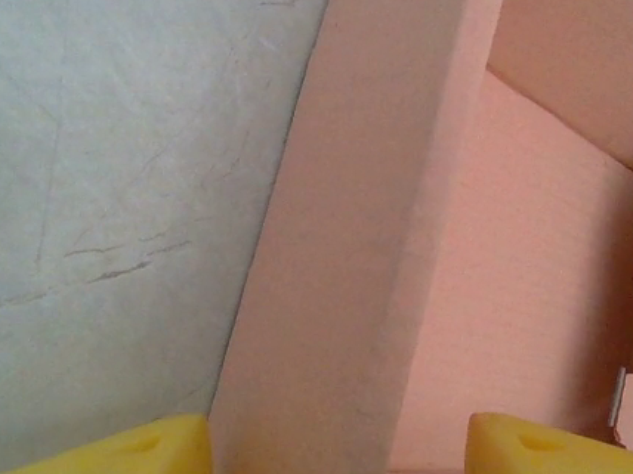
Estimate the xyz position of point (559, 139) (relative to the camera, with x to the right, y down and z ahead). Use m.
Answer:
(0.068, -0.027, 0.159)

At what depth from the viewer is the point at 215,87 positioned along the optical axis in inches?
4.03

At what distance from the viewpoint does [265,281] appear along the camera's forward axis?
10.2 centimetres

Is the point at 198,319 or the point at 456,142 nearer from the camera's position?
the point at 456,142

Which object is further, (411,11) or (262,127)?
(262,127)

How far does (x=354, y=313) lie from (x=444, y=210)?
1.9cm

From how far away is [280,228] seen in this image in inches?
4.06

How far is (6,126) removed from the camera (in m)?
0.085

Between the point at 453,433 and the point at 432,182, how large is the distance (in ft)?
0.295

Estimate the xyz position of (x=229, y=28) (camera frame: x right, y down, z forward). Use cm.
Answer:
(-1.5, -3.7, 10.3)

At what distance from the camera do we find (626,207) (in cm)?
18.0

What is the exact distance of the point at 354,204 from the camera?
87mm

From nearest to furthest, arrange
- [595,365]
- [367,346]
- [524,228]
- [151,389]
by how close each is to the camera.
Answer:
[367,346]
[151,389]
[524,228]
[595,365]

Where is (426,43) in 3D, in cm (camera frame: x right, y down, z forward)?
(1.6, -2.8, 8.3)

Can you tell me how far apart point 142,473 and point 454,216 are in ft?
0.300

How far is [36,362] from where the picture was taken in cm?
9.0

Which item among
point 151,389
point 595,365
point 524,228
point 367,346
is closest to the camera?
point 367,346

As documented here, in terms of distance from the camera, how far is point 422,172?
0.077 meters

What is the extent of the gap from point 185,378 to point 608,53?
0.112m

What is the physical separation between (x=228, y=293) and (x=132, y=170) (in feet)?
0.092

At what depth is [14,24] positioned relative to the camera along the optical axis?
84mm

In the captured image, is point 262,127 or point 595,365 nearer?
point 262,127
